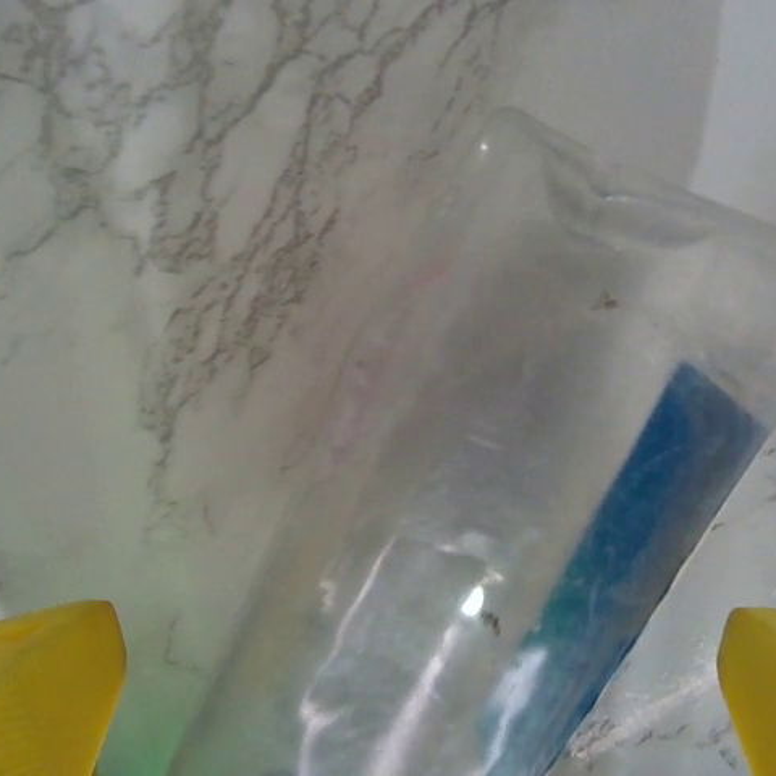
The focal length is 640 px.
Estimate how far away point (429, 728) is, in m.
0.14
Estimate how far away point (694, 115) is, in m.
0.11
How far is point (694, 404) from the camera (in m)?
0.12
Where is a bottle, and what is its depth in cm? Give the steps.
Pixel: (577, 364)
Edge pixels: (326, 434), (667, 589)
Apparent size = √((667 - 326)² + (589 - 434)²) = 375 px
Physical size ≈ 7.6 cm
Distance = focal length · physical size / apparent size = 640 · 7.6 / 375 = 13.0 cm
